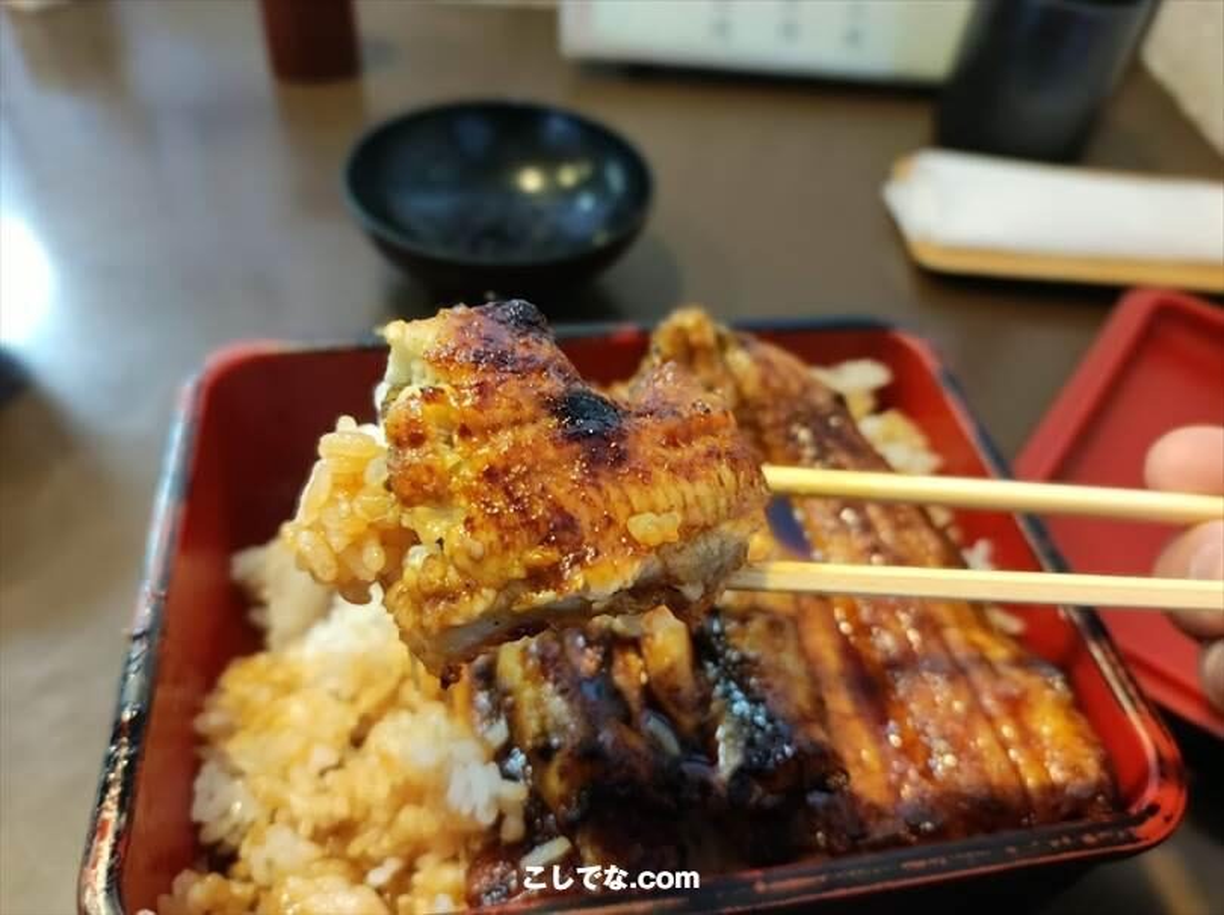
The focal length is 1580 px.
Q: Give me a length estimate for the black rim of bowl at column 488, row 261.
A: roughly 9.9 centimetres
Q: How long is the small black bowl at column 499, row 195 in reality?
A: roughly 10.6 centimetres
